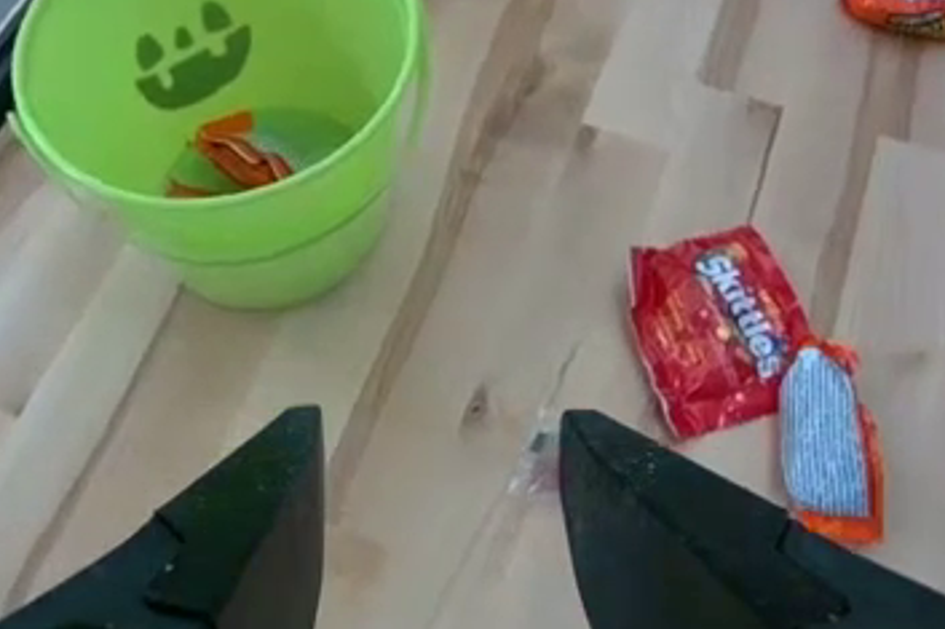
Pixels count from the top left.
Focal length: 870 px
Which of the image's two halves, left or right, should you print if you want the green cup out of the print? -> right
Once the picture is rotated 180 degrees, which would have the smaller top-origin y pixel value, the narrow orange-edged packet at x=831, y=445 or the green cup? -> the narrow orange-edged packet
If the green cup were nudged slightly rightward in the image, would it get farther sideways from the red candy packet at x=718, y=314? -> no
